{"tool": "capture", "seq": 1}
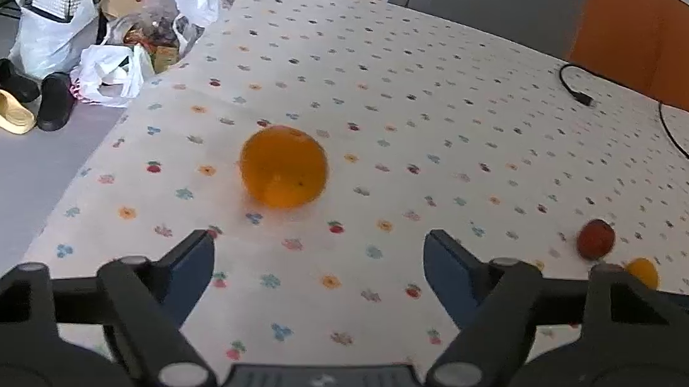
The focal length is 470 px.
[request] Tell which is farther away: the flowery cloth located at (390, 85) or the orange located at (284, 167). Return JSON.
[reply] {"estimate": "flowery cloth"}
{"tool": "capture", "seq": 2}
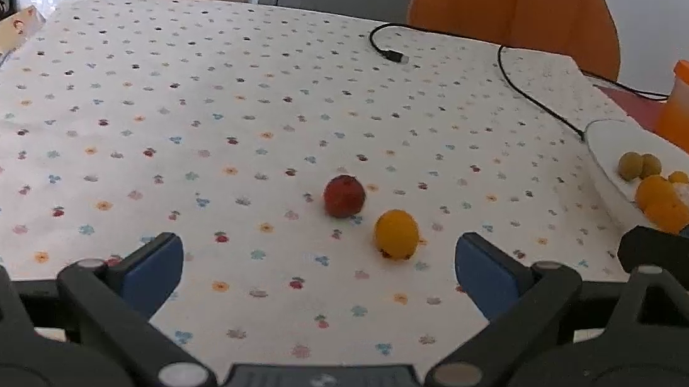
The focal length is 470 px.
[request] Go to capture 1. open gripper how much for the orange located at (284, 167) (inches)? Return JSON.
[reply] {"estimate_in": 1.6}
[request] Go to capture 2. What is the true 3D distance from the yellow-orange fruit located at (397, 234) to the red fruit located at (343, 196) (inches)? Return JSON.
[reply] {"estimate_in": 1.5}
